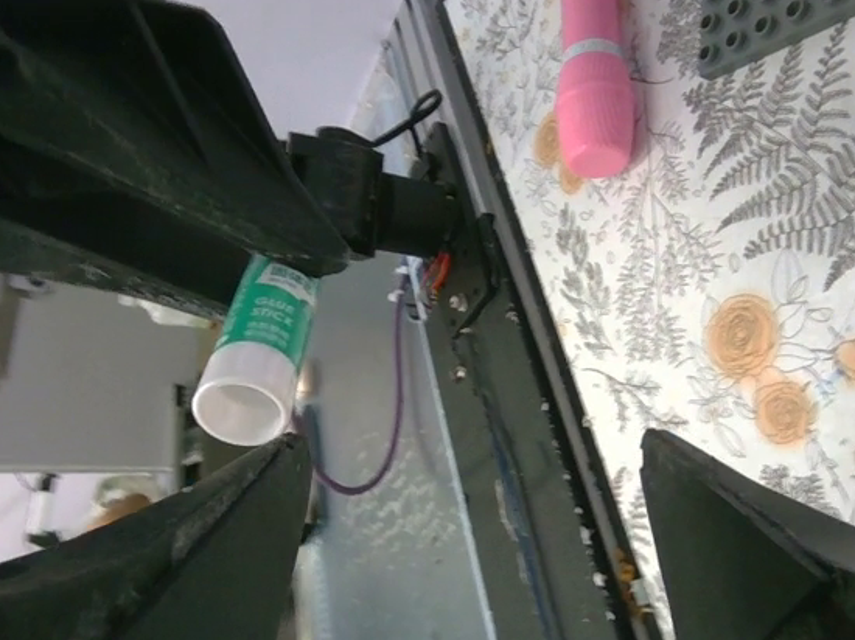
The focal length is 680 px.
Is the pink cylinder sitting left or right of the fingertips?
right
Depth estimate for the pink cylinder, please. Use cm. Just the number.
36.3
